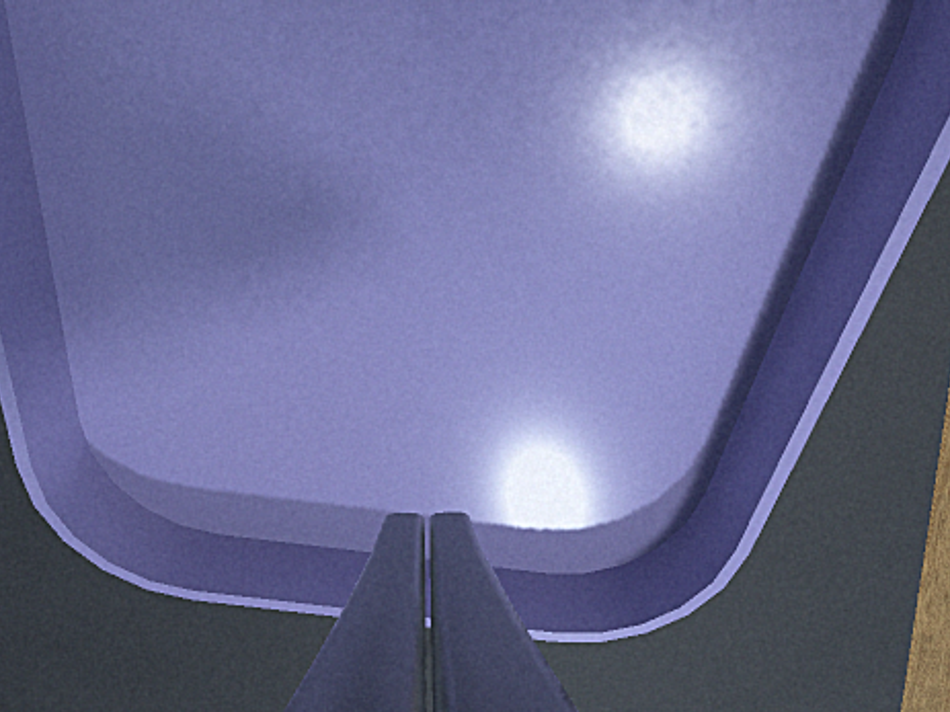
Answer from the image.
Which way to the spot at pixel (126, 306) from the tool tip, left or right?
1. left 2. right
1

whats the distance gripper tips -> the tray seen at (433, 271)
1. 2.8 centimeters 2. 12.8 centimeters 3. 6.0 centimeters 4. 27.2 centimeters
2

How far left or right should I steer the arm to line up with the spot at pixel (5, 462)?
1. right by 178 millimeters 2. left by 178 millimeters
2

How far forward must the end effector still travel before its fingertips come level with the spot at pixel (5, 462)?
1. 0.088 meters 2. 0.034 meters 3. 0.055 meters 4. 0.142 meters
4

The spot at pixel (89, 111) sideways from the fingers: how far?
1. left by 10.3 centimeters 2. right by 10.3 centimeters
1

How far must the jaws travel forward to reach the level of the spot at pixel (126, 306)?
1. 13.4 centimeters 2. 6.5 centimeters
1

